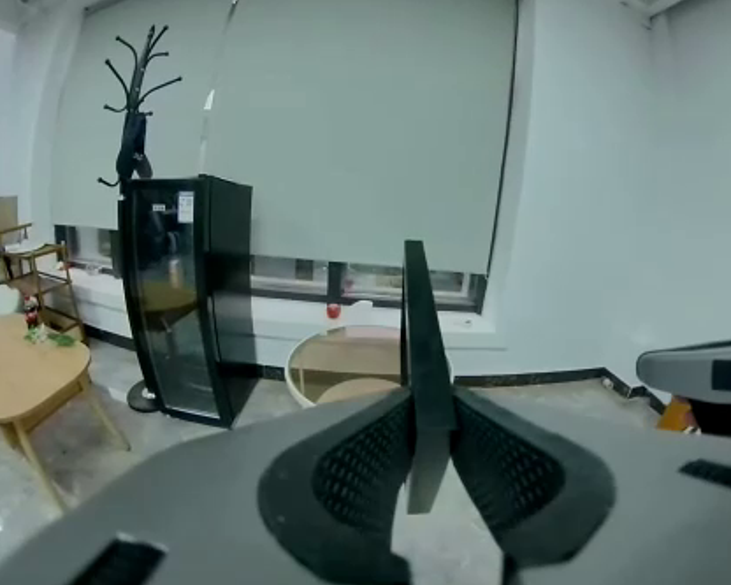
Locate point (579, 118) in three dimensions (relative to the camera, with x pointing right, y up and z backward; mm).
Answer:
(1092, 931, -928)

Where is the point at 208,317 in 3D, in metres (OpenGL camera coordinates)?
(-0.603, -0.100, -0.999)

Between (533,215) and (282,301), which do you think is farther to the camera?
(282,301)

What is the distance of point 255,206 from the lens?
4.661ft

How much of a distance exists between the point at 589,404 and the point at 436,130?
1877mm

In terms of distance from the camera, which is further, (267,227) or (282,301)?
(282,301)

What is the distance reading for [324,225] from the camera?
142.2 centimetres

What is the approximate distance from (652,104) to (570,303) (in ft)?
4.85

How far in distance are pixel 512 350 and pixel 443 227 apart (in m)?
0.82

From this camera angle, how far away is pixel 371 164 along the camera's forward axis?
1307 millimetres

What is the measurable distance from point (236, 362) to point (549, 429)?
1.38 meters

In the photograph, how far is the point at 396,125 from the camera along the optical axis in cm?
123.5

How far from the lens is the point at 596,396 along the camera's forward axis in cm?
126.0

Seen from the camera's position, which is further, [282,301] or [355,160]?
[282,301]

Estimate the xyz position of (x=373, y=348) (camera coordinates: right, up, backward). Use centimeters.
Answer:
(3.3, -27.0, -128.1)

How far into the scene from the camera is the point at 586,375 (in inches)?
55.16

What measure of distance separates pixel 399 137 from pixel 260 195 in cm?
81.0

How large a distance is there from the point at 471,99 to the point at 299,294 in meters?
1.51

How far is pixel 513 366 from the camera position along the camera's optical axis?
1405 mm

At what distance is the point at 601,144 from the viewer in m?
0.95

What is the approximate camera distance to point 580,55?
80.3 cm
